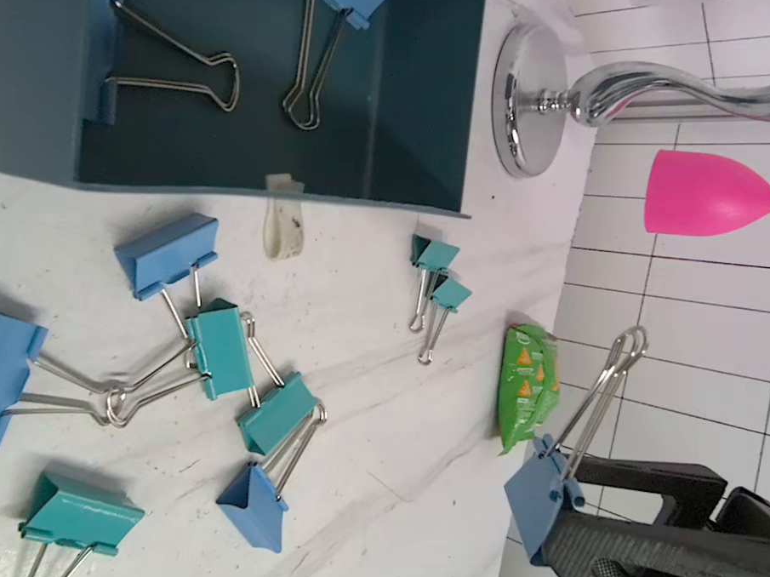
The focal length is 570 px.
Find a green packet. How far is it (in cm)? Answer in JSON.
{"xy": [528, 382], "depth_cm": 66.4}
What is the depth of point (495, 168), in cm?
60.3
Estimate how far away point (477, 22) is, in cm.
26.6
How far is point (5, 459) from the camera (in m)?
0.258
